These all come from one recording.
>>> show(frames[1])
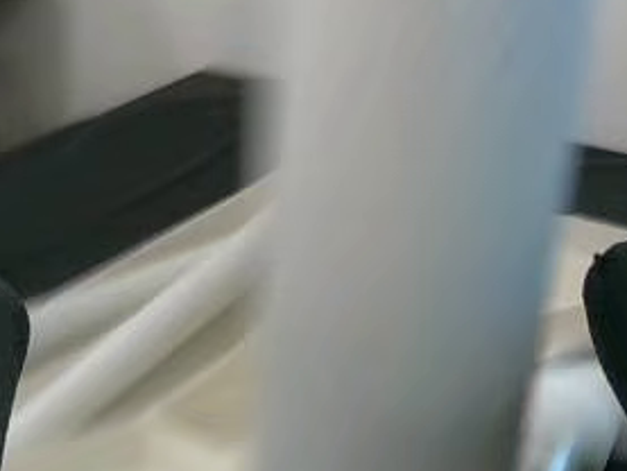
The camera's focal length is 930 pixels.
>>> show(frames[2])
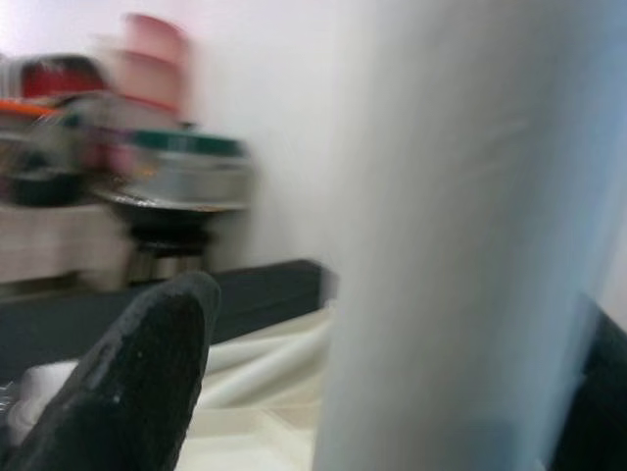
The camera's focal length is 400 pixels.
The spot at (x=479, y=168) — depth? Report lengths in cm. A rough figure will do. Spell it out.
Seven centimetres
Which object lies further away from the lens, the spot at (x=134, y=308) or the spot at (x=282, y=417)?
The spot at (x=282, y=417)
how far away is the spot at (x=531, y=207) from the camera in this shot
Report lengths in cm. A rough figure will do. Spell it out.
Six centimetres
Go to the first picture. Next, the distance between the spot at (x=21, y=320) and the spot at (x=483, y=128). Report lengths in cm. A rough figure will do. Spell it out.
Five centimetres
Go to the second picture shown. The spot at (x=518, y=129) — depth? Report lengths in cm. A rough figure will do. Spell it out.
Six centimetres
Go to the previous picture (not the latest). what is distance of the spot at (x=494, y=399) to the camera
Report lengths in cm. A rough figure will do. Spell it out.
Ten centimetres
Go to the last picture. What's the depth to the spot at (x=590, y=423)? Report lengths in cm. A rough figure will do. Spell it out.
Six centimetres
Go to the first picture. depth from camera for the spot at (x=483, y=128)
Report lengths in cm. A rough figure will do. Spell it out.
Nine centimetres
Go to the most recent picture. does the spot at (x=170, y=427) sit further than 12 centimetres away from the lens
No
